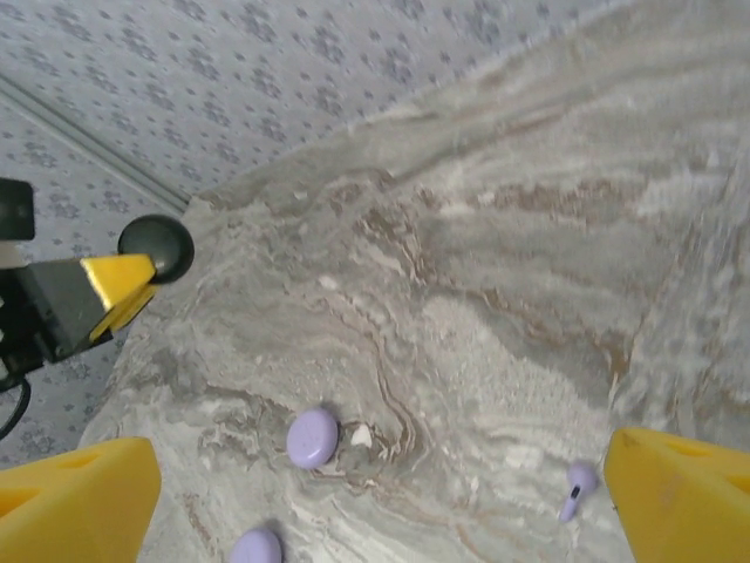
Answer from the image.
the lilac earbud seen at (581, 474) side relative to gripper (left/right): right
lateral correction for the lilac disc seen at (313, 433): left
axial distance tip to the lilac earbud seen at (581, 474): 0.119 m
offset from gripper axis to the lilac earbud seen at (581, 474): right 0.117 m; down 0.139 m
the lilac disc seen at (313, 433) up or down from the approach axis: down
